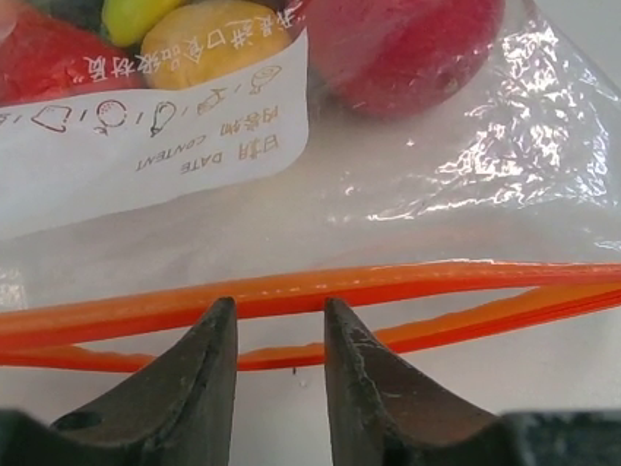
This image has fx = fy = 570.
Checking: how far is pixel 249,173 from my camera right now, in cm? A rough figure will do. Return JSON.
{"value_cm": 16}
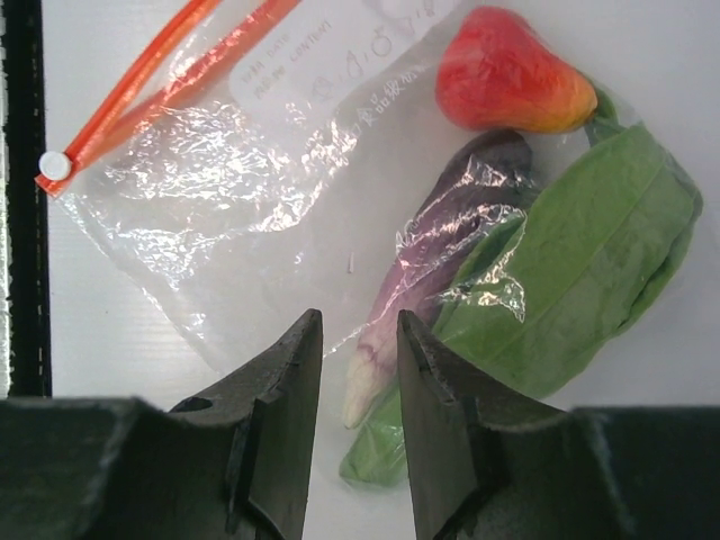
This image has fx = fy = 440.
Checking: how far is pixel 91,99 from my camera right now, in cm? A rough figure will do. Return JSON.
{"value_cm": 26}
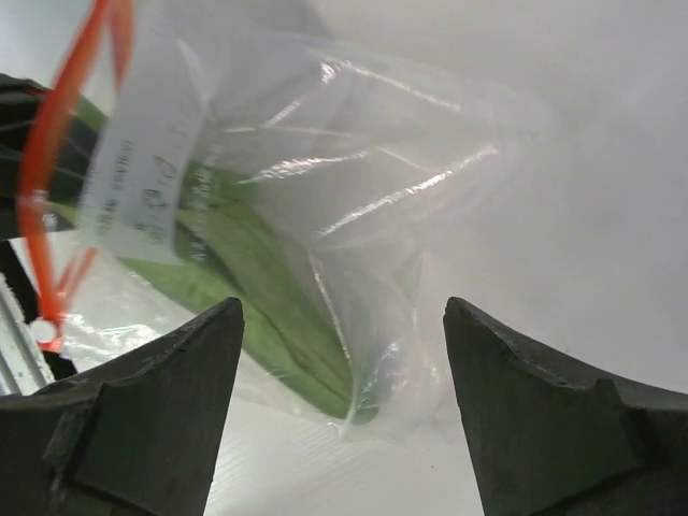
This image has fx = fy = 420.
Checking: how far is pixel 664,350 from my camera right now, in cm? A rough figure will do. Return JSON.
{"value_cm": 23}
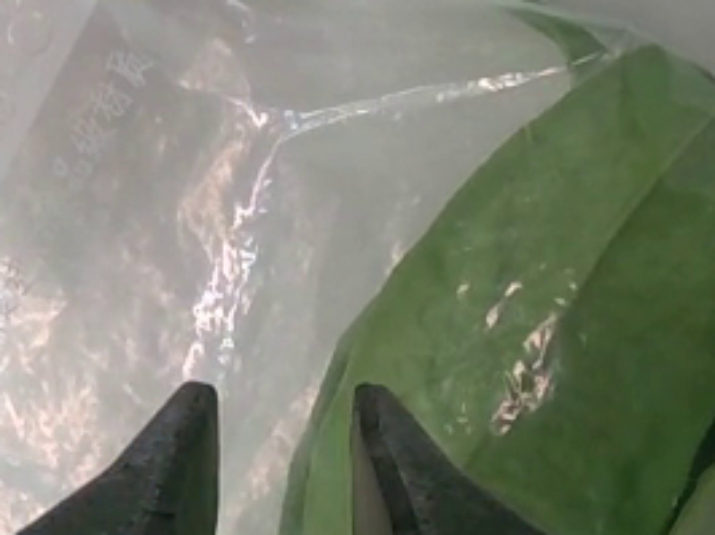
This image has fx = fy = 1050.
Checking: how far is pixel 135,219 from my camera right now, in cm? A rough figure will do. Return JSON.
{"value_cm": 25}
